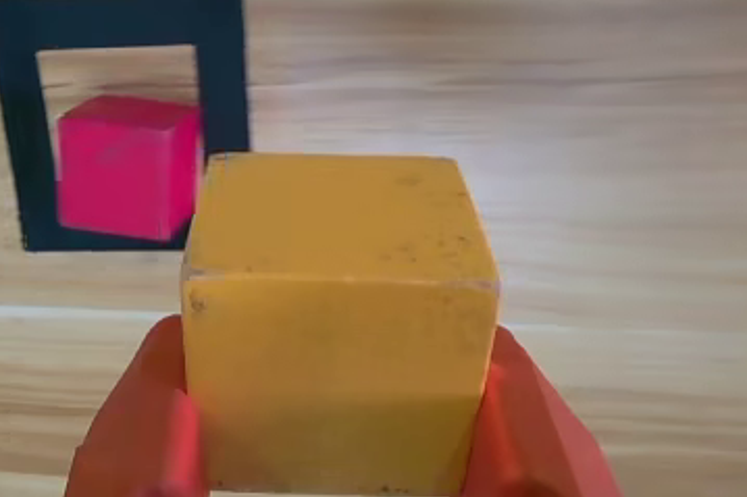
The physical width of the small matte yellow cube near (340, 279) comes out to 4 cm.
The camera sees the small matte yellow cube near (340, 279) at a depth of 11 cm.
